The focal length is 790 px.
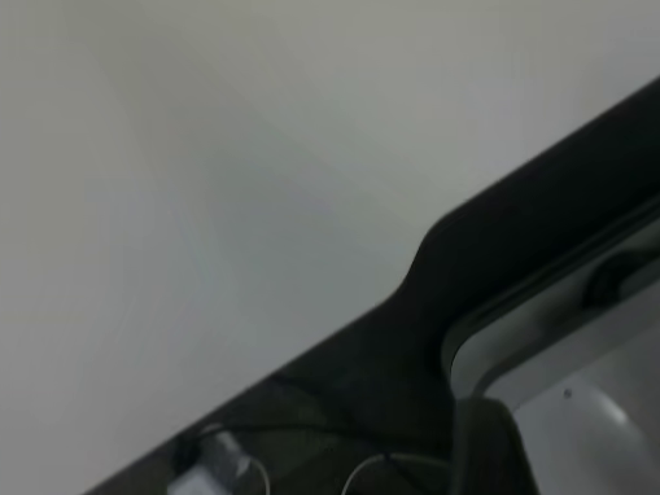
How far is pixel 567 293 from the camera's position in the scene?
1099mm

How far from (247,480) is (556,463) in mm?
999

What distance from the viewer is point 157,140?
0.48 metres

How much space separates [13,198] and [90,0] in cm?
12.7

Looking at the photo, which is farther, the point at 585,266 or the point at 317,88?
the point at 585,266

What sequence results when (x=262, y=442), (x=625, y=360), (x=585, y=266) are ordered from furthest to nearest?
1. (x=262, y=442)
2. (x=585, y=266)
3. (x=625, y=360)

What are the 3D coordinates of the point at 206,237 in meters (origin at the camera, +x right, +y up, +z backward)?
(-0.076, 0.006, -0.491)

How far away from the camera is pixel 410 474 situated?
5.701ft

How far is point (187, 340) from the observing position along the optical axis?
19.59 inches

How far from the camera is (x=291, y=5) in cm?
47.7

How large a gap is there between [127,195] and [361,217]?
0.14 m

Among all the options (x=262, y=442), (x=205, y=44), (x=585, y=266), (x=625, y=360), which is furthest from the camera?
(x=262, y=442)

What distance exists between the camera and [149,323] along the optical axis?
19.56 inches

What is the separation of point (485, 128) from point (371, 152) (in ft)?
0.23

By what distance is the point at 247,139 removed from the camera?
1.590 feet

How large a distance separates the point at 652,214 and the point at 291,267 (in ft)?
2.44

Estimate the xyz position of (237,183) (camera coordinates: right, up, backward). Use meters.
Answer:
(-0.056, 0.039, -0.487)

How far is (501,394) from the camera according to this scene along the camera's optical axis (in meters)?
0.84

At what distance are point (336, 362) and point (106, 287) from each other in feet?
4.01

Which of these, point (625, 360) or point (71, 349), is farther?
point (625, 360)

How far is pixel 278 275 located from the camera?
0.49 metres

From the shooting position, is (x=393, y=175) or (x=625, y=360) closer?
(x=393, y=175)

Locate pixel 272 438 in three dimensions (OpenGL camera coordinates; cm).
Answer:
(-12.4, -41.7, -171.8)
